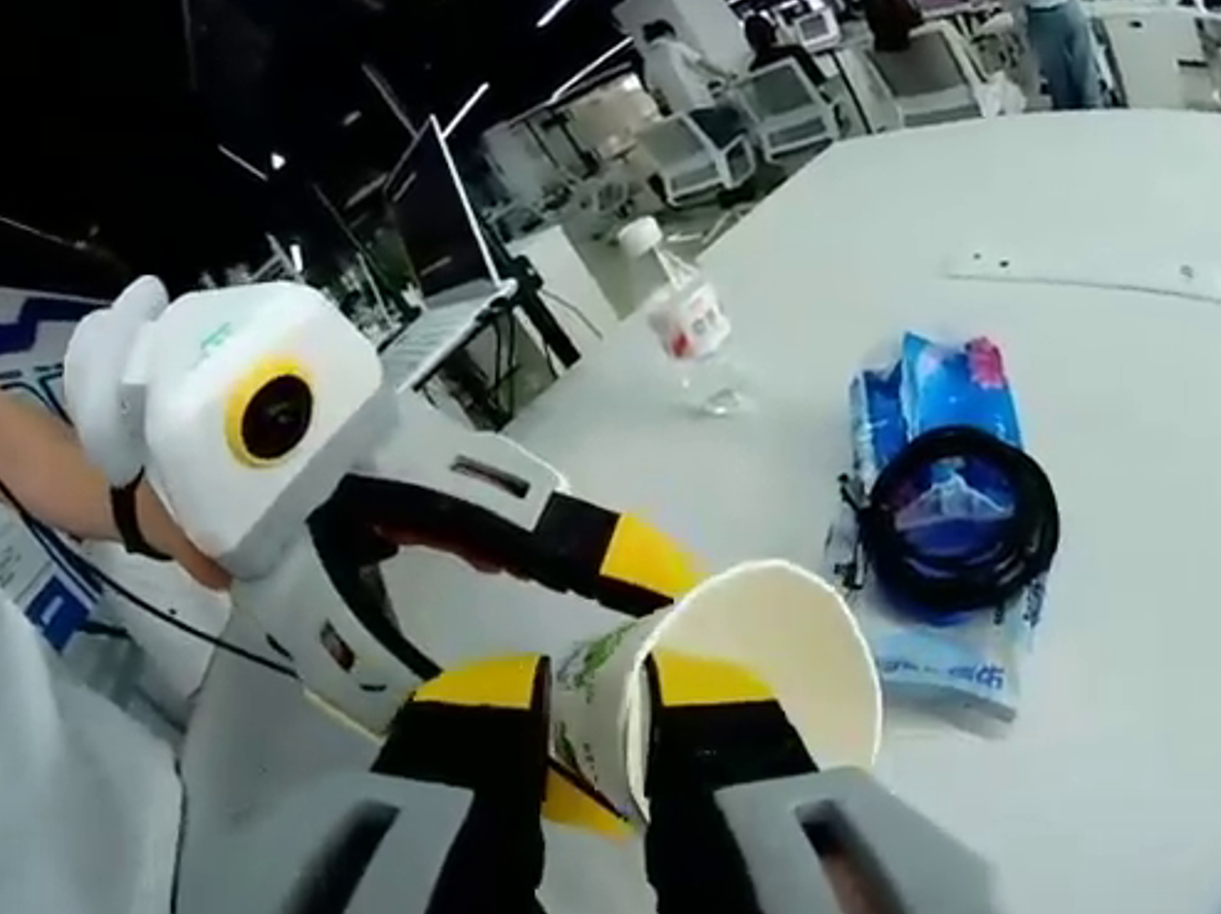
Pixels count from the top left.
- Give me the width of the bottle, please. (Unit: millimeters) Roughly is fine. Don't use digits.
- fifty-five millimetres
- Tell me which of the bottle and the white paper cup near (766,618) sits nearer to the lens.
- the white paper cup
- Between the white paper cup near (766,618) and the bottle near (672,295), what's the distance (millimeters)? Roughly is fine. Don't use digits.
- three hundred nine millimetres
